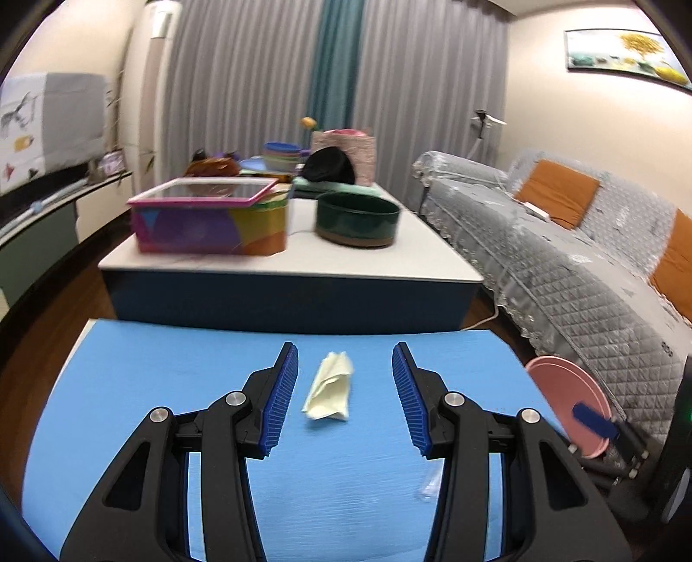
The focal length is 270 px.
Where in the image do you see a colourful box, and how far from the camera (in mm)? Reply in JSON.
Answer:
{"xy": [208, 221], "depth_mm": 300}

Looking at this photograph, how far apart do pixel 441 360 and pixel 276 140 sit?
77.50 inches

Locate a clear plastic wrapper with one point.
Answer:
(428, 486)

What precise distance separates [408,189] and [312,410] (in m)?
2.176

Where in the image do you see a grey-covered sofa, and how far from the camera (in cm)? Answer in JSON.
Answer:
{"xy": [562, 260], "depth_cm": 63.2}

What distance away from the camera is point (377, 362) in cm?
33.5

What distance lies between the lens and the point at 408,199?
2.183 m

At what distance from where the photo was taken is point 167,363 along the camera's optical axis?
0.275 meters

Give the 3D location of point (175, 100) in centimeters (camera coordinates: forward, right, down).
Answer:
(140.1, -134.6, -142.4)

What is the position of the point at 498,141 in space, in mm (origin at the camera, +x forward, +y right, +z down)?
(1884, 1386, -1280)

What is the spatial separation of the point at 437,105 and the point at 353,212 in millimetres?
2085

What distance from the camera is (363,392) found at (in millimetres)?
293

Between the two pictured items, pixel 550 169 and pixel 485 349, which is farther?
pixel 550 169

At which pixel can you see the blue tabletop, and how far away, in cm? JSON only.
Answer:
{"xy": [152, 389], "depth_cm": 23.5}

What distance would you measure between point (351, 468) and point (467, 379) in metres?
0.200

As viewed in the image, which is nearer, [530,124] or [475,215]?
[475,215]

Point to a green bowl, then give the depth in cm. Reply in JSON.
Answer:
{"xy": [357, 218], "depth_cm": 37.8}

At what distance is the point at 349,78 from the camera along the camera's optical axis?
61.66 inches

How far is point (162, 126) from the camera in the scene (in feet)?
4.425

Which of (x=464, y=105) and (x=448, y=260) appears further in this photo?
(x=464, y=105)

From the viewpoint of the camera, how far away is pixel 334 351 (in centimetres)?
34.3

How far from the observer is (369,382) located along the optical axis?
1.007 ft

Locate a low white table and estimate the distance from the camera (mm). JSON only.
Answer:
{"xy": [277, 268], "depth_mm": 317}
